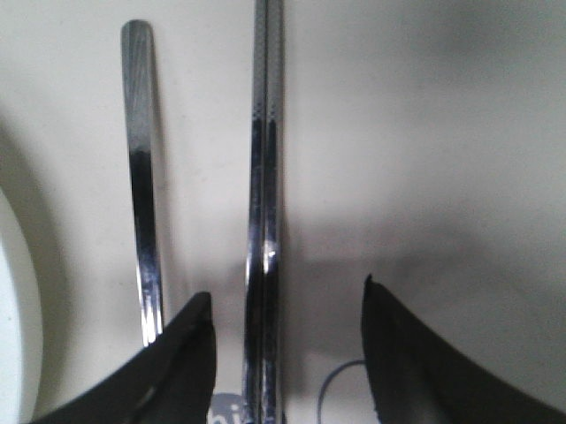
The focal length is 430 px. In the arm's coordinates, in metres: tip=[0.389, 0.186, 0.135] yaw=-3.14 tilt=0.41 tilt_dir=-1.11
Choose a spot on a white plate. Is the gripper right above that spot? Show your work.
White plate: pixel (20, 309)
Where the gripper would land: (301, 306)
Error right in the image ≈ -0.080 m
Error up in the image ≈ 0.002 m
Image right, in the arm's axes = (cos(yaw), sin(yaw)) = (cos(-3.14), sin(-3.14)) = (-1.000, -0.002)
Image up, in the arm's axes = (-sin(yaw), cos(yaw)) = (0.002, -1.000)
Move = error right × image right + error up × image up = -0.080 × (-1.000, -0.002) + 0.002 × (0.002, -1.000) = (0.080, -0.002) m
New position = tip + move = (0.389, 0.186) + (0.080, -0.002) = (0.469, 0.184) m
Distance to move = √(0.080² + (-0.002)²) = 0.080 m
Lined up (within 0.02 m)? 0.080 ≥ 0.02, so no
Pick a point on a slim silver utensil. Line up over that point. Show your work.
Slim silver utensil: pixel (138, 72)
Where the gripper would land: (301, 306)
Error right in the image ≈ -0.049 m
Error up in the image ≈ 0.073 m
Image right, in the arm's axes = (cos(yaw), sin(yaw)) = (cos(-3.14), sin(-3.14)) = (-1.000, -0.002)
Image up, in the arm's axes = (-sin(yaw), cos(yaw)) = (0.002, -1.000)
Move = error right × image right + error up × image up = -0.049 × (-1.000, -0.002) + 0.073 × (0.002, -1.000) = (0.049, -0.073) m
New position = tip + move = (0.389, 0.186) + (0.049, -0.073) = (0.438, 0.113) m
Distance to move = √(0.049² + (-0.073)²) = 0.088 m
Already lined up (within 0.02 m)? 0.088 ≥ 0.02, so no
